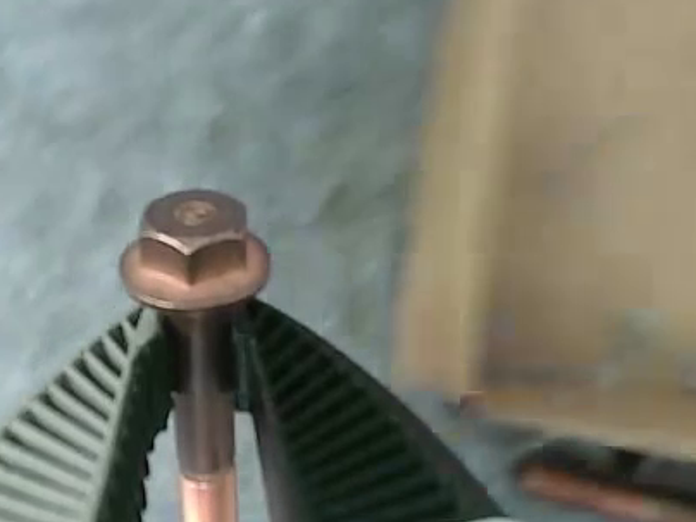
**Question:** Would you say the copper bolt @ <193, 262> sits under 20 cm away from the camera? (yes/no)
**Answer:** Yes.

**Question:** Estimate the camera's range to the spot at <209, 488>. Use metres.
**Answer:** Roughly 0.129 m.

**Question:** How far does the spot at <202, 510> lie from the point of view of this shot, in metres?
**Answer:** Roughly 0.132 m.

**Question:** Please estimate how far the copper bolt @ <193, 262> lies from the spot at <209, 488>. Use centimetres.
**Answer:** Roughly 4.5 cm.

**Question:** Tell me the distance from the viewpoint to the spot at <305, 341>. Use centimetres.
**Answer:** Roughly 10.8 cm.

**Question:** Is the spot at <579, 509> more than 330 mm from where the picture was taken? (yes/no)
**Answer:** No.

